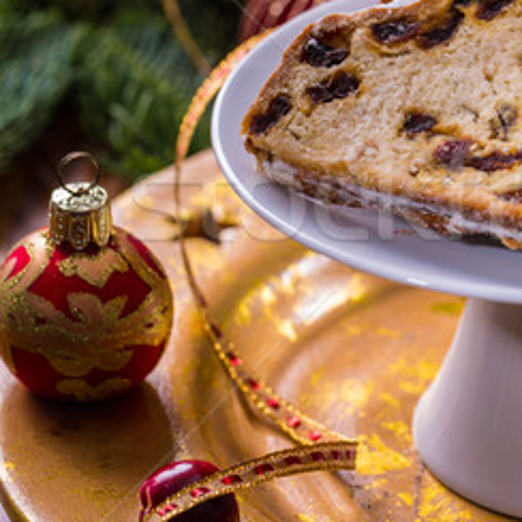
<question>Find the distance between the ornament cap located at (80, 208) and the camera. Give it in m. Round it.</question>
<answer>0.57 metres</answer>
